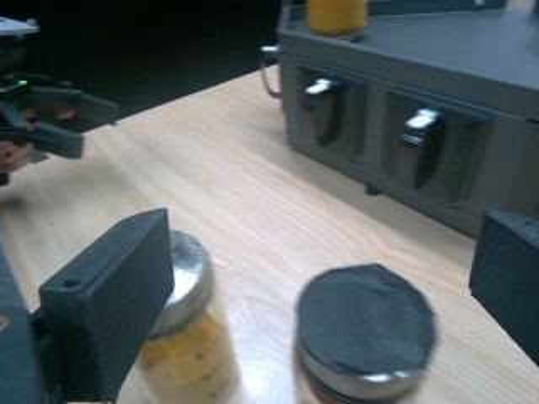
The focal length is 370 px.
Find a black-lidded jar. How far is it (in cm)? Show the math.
Position in the image: (368, 329)
Edge pixels: (295, 334), (435, 334)
Size in the image = 435 - 295 = 140 px
Real size ≈ 5.2 cm
Depth = focal length × real size / size in the image = 370 × 5.2 / 140 = 13.7 cm
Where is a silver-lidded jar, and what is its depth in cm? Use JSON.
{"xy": [181, 337], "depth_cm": 17.1}
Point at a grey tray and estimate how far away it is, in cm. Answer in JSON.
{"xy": [480, 85], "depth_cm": 24.4}
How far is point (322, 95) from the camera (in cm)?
34.0
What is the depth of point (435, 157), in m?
0.293
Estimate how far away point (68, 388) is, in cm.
6.5
